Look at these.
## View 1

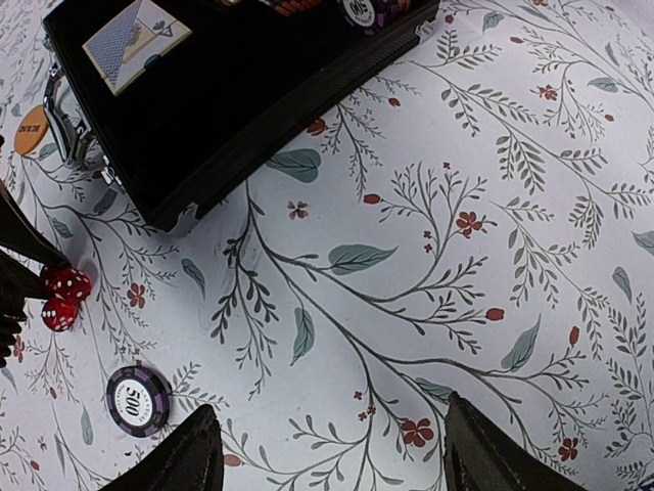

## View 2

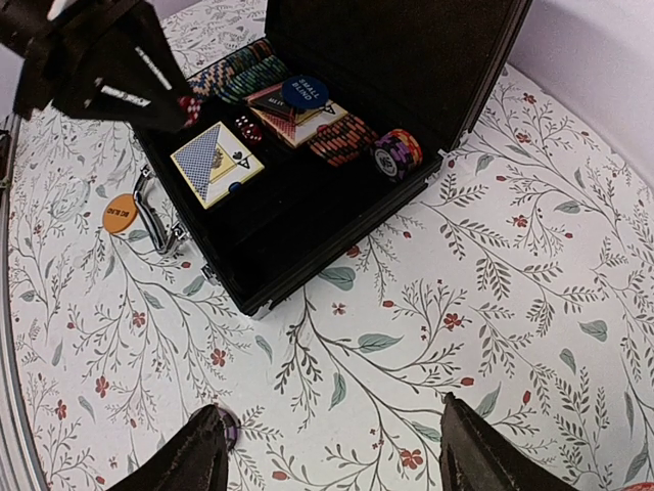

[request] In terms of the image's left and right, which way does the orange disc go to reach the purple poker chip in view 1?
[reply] Right.
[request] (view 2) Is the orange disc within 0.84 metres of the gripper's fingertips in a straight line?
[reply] Yes.
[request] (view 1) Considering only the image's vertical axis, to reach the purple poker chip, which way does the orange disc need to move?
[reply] Down.
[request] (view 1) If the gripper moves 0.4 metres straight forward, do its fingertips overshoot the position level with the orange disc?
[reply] Yes.
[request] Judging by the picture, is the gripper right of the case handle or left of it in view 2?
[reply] Right.
